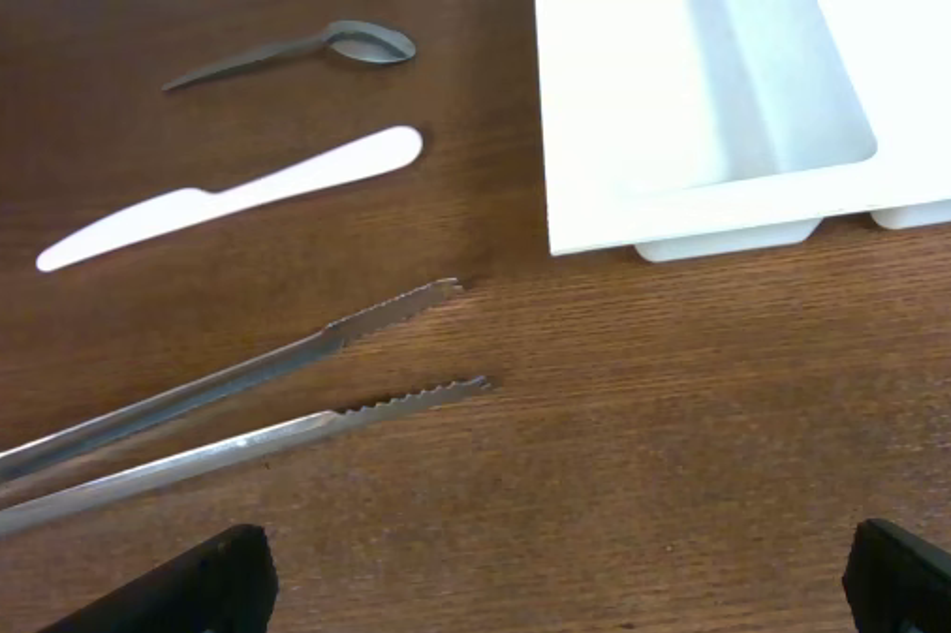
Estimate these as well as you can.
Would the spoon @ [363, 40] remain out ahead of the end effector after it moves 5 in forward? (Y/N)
Y.
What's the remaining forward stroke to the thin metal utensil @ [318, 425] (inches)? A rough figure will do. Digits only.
4
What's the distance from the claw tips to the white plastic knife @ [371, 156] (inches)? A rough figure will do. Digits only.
8
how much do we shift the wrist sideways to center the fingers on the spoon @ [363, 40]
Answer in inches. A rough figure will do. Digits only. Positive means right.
-4
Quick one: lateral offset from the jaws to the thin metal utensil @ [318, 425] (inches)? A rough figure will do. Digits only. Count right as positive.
-3
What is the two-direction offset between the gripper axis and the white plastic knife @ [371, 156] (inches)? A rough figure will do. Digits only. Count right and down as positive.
-3, -1
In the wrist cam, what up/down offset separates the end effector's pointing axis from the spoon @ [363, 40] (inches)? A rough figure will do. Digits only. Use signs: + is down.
-3
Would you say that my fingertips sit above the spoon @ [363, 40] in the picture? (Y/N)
N.
